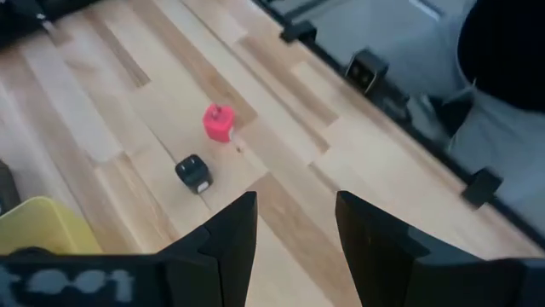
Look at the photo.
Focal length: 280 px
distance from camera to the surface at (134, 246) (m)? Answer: 0.322
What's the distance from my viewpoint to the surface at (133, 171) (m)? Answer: 0.363
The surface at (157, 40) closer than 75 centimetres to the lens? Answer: yep
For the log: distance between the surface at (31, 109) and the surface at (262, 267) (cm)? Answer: 40.7
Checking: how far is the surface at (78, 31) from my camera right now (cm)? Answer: 47.6
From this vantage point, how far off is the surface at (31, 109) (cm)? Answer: 40.2
